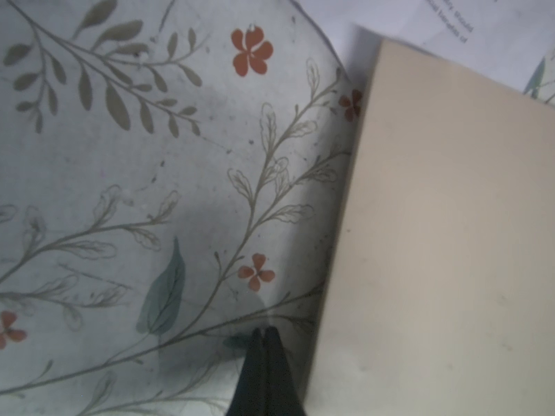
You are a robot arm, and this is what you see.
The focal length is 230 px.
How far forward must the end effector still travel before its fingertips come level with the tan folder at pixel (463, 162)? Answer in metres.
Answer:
0.034m ahead.
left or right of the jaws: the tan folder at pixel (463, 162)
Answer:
Pretty sure it's right.
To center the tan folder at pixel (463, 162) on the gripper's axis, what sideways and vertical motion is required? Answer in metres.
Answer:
It's 0.086m to the right and 0.060m up.
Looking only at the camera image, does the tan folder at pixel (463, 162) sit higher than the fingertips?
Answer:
Yes.
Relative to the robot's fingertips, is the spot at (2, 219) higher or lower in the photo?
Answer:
In the photo, the spot at (2, 219) appears higher than the robot's fingertips.
